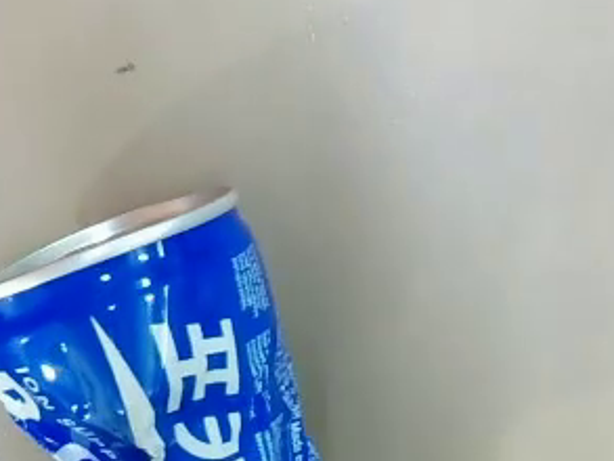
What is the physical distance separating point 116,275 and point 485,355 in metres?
0.09

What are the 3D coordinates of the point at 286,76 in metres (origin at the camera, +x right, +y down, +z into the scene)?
(-0.004, -0.031, 0.150)

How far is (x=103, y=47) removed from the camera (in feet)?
0.48

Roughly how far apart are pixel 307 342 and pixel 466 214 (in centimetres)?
4.3

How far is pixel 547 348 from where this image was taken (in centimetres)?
16.1

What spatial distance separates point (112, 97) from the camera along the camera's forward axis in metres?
0.15

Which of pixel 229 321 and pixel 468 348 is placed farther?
pixel 468 348

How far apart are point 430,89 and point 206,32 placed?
4.6cm

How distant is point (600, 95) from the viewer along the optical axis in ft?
0.50

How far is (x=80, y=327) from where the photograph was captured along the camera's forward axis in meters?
0.11

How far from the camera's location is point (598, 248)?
0.16m

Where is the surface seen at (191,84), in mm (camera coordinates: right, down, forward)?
(-22, -29, 150)

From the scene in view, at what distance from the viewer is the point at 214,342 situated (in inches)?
4.52

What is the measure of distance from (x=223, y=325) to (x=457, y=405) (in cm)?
6.9

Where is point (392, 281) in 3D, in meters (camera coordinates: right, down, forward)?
(0.018, 0.010, 0.157)

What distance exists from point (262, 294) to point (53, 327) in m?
0.04

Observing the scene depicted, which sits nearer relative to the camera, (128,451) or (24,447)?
(128,451)

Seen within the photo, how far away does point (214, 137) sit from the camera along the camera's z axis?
151 mm

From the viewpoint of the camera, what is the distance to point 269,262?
0.15 m
